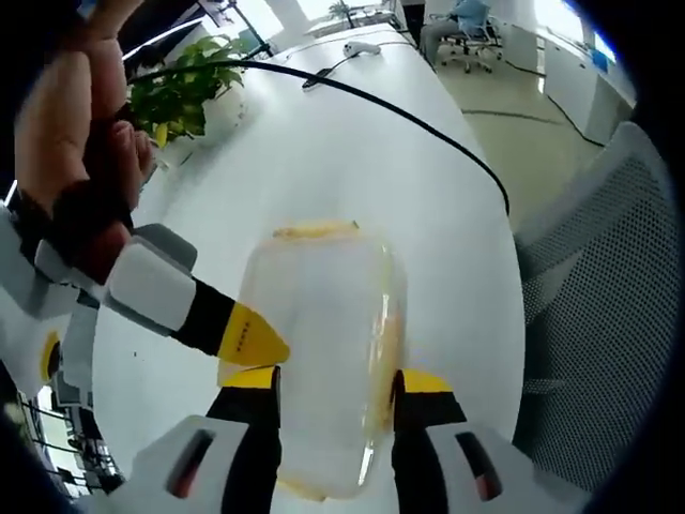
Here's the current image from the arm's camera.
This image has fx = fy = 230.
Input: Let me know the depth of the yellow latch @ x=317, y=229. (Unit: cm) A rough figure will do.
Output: 25
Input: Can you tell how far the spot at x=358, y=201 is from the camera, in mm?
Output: 249
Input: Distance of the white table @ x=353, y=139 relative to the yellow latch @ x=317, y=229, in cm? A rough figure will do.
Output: 16
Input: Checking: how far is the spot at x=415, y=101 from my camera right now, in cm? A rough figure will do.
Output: 30
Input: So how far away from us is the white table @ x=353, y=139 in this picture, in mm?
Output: 301
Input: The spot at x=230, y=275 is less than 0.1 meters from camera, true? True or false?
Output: False.
